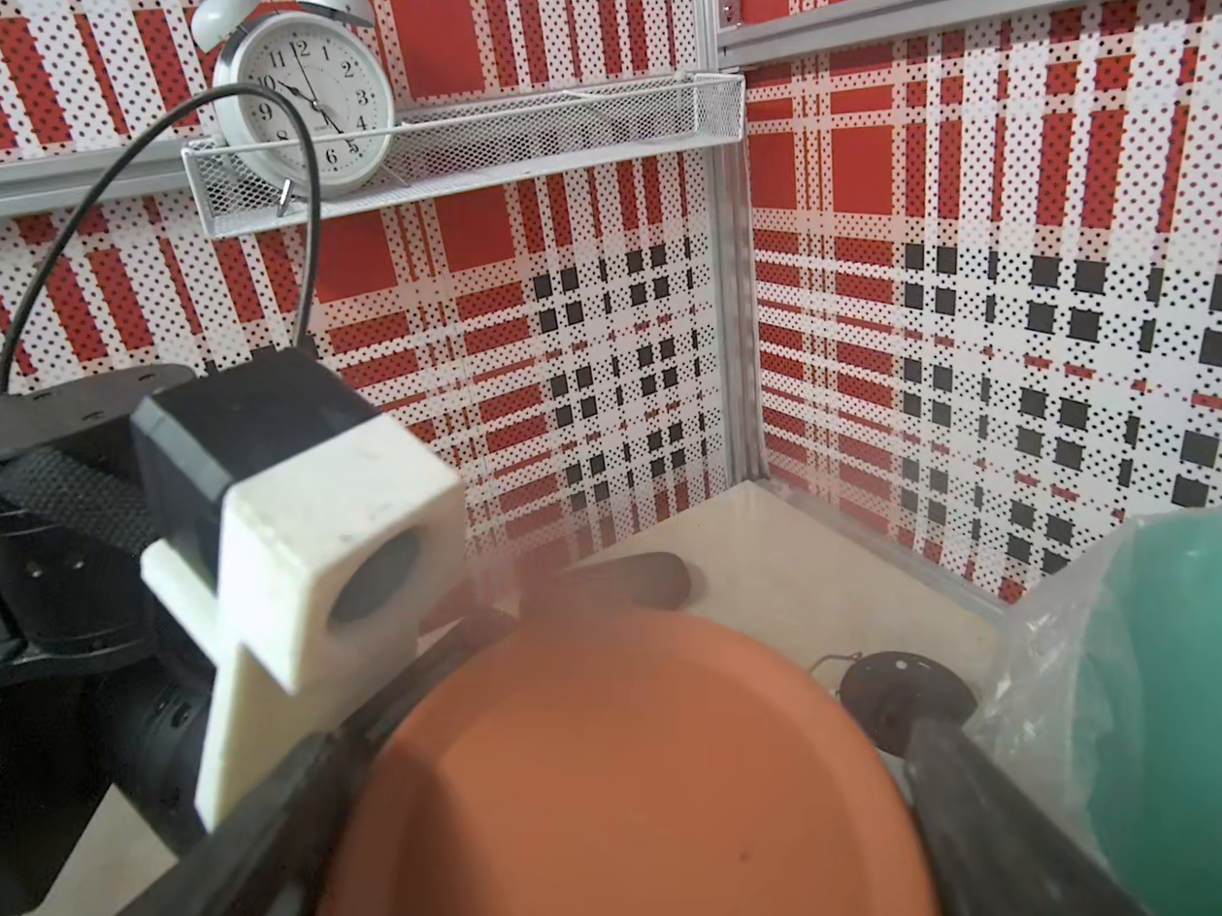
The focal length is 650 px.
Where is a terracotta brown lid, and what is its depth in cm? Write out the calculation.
Pixel: (631, 827)
Edge pixels: (355, 809), (908, 809)
Size in pixels = 908 − 355 = 553 px
Physical size ≈ 7.2 cm
Distance from the camera = focal length × physical size ÷ size in pixels = 650 × 7.2 ÷ 553 = 8.5 cm
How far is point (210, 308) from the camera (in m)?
0.523
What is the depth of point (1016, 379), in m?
0.535
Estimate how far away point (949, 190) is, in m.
0.530
